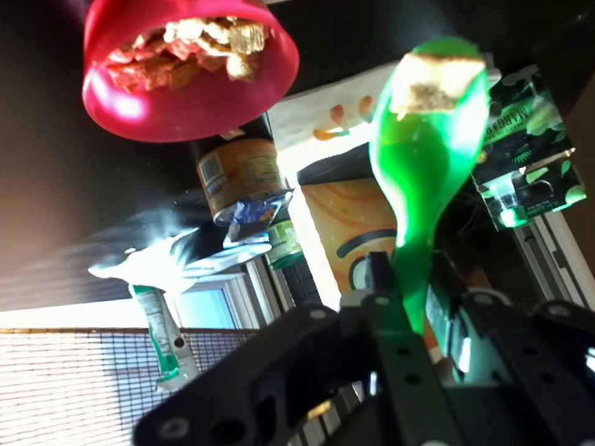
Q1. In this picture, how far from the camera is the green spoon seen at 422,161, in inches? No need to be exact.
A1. about 5 in

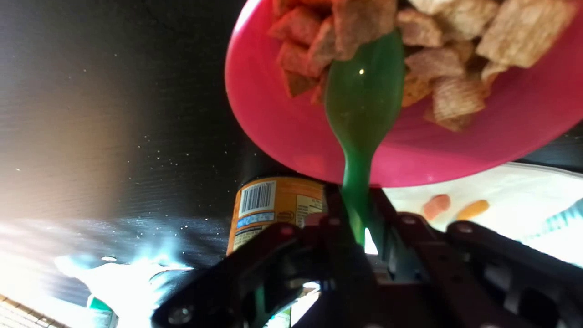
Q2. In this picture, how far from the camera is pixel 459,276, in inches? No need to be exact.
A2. about 4 in

